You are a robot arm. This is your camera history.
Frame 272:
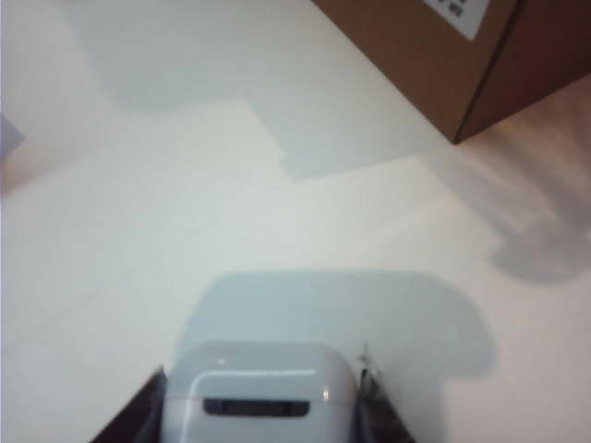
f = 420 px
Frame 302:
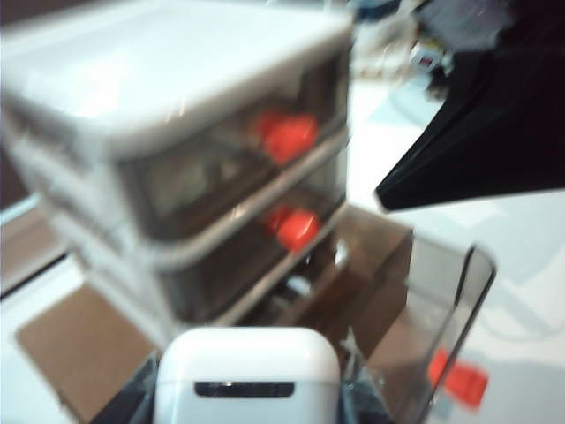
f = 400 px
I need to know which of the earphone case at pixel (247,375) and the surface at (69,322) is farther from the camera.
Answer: surface at (69,322)
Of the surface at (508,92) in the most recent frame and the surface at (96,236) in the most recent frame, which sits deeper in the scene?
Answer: surface at (96,236) in the most recent frame
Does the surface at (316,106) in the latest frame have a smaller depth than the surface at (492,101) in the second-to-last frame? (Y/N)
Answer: N
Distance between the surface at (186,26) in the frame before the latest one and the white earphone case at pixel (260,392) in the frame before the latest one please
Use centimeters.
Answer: 15.6
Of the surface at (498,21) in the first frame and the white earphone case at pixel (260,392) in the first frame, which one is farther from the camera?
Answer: surface at (498,21) in the first frame
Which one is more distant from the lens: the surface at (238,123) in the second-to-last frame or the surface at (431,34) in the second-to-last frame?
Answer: surface at (238,123) in the second-to-last frame
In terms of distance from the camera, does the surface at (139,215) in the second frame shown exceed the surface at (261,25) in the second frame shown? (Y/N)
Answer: N
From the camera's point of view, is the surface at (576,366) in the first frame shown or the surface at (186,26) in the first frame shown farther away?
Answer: surface at (186,26) in the first frame shown
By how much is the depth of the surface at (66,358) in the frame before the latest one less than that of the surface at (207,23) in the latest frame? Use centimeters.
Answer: 10.4
